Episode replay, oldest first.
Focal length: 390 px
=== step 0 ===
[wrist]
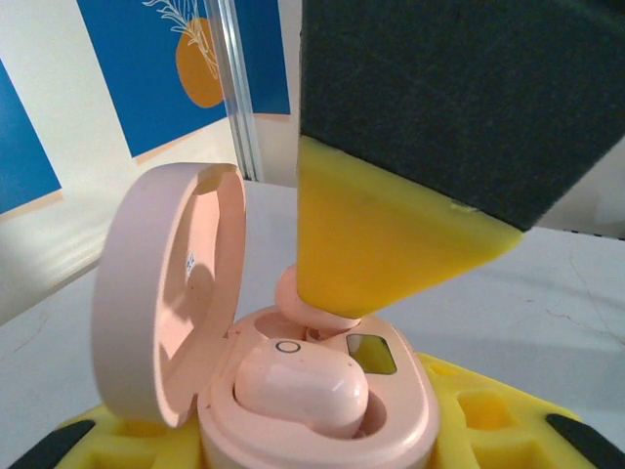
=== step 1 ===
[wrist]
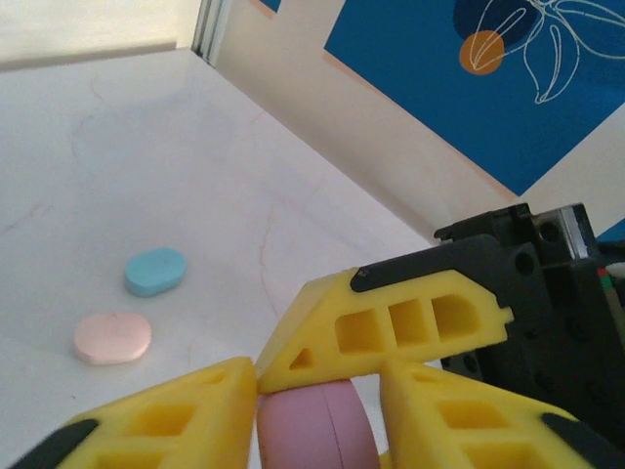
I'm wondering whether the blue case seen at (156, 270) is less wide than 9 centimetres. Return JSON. {"value": true}
